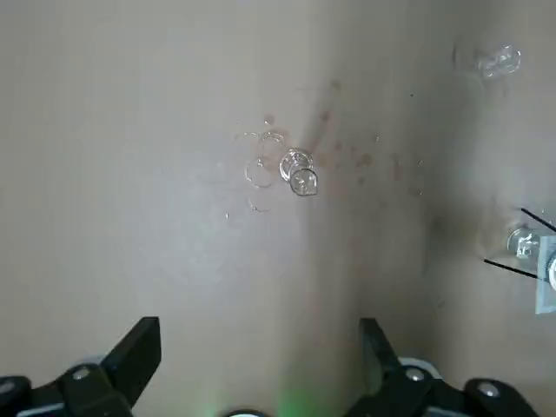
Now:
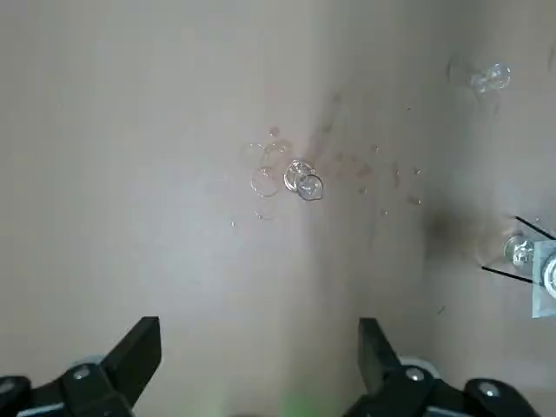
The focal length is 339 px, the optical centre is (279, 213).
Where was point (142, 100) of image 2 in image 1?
[130, 86]
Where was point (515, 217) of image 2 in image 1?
[520, 209]
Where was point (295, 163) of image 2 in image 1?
[292, 153]
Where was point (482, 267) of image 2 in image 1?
[484, 260]
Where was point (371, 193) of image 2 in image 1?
[370, 184]
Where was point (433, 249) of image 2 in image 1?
[434, 242]
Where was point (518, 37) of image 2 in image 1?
[529, 18]
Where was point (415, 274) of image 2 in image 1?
[415, 268]
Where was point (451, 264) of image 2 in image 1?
[452, 258]
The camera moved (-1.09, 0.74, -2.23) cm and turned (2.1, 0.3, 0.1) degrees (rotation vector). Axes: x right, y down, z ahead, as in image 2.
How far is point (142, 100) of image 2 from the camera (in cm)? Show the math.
In image 1: (130, 86)
Lens distortion: small
With the camera's turn undone = (130, 86) rotated by (-2.1, -0.3, -0.1) degrees = (130, 100)
Shift in x = 130 − 142 = -12 px
Pixels from centre = 130 − 279 = -149 px
Depth = (focal length × move right − pixels from centre × move ahead) ÷ shift = (339 × (-1.09) − (-149) × (-2.23)) ÷ (-12) = (-369.51 − 332.27) ÷ (-12) = -701.78 ÷ (-12) = 58.5 cm
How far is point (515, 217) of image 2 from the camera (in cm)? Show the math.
In image 1: (520, 209)
Lens distortion: small
With the camera's turn undone = (520, 209) rotated by (-2.1, -0.3, -0.1) degrees = (517, 221)
Shift in y = 221 − 217 = 4 px, too small to triangulate
Depth by eye ≈ 63.9 cm
